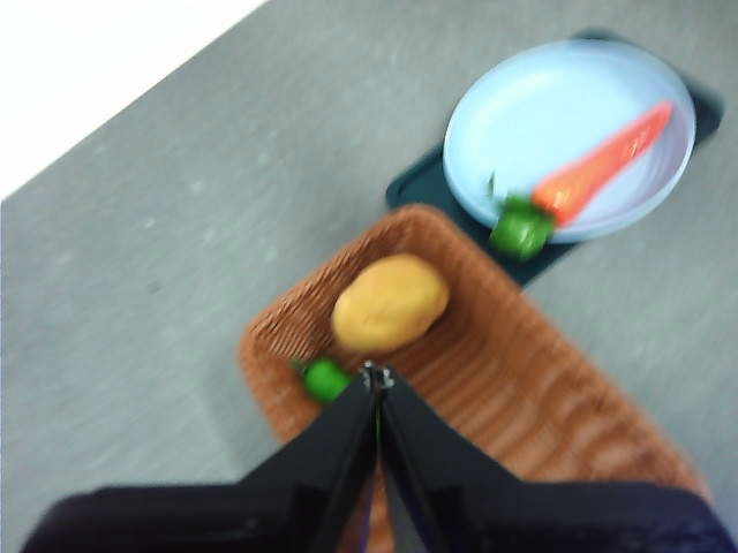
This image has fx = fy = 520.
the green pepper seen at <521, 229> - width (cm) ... 4.2
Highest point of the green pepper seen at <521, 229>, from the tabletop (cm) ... 3.8
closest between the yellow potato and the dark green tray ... yellow potato
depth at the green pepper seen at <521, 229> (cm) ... 42.3
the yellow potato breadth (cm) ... 8.9
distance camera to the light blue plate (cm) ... 50.8
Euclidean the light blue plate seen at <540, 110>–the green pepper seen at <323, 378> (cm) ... 32.9
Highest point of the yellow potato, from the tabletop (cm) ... 7.3
